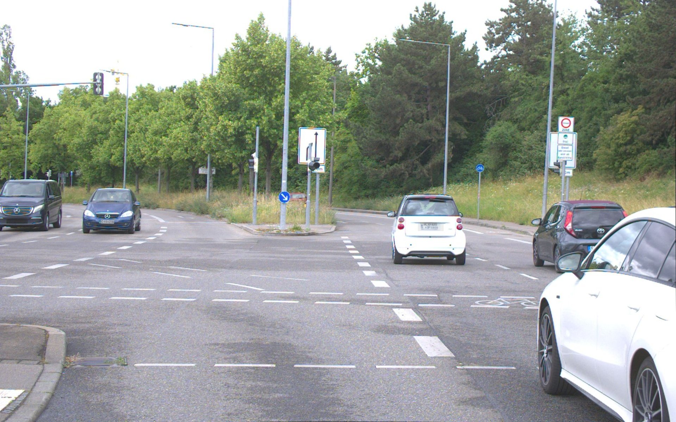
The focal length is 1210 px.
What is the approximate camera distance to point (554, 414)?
27.2ft

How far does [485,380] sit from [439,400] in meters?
0.94

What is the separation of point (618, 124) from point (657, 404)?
2872 inches

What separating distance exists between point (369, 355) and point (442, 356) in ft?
2.22

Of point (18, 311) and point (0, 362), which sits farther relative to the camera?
point (18, 311)

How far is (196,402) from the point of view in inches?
343

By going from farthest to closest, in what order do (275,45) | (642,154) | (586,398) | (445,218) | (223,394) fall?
(642,154), (275,45), (445,218), (223,394), (586,398)

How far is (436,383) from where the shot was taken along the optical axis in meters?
9.52

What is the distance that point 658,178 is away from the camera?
227ft

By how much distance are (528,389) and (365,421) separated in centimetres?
177

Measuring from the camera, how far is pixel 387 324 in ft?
45.8

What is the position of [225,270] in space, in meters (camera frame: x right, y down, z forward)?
(-2.14, 1.23, 23.46)

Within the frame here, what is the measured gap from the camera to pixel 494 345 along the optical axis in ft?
39.1

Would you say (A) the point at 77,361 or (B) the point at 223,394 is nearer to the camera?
(B) the point at 223,394

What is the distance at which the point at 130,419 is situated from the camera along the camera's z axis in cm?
799

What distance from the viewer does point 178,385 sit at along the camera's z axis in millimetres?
9420

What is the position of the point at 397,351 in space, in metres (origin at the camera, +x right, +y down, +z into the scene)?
(0.58, 1.36, 11.34)

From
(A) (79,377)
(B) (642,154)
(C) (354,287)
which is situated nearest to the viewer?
(A) (79,377)

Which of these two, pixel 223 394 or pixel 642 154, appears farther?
pixel 642 154

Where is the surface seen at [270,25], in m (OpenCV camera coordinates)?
(-3.42, -9.49, 63.51)

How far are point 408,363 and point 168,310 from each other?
504cm

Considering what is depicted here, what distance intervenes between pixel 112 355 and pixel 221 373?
139 centimetres

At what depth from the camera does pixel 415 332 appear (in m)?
12.9
